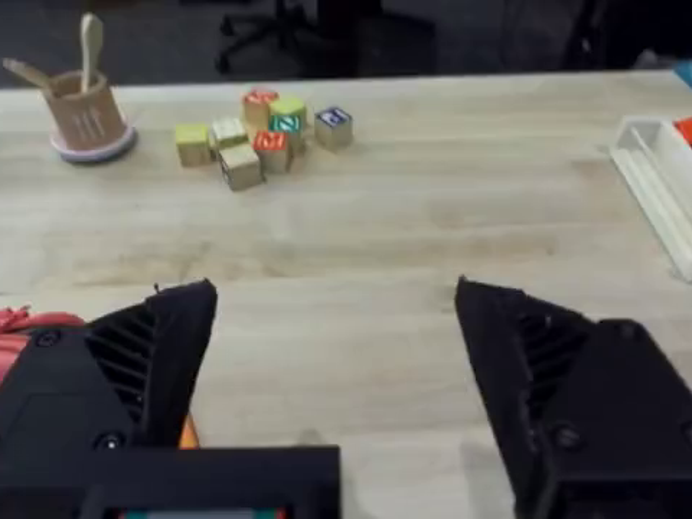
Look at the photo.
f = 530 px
**I need the actual distance from the spot at pixel (244, 129) to the spot at pixel (278, 23), not the on-screen one.
A) 26 inches
B) 86 inches
C) 48 inches**
B

**What depth does the camera see the spot at pixel (312, 421) at?
A) 3 inches
B) 6 inches
C) 14 inches**
C

**Looking at this photo, is the blocks at pixel (263, 139) or the spot at pixel (278, 23) farther from where the picture was taken?
A) the blocks at pixel (263, 139)
B) the spot at pixel (278, 23)**
B

**How far is the blocks at pixel (263, 139) from the spot at pixel (669, 423)?
A) 18 inches
B) 36 inches**
A

**Say the depth of the spot at pixel (423, 87).
A) 16 inches
B) 40 inches
C) 25 inches
D) 10 inches**
C

**how about the spot at pixel (567, 420), is it farther than 7 inches from the camera
A) Yes
B) No**
B

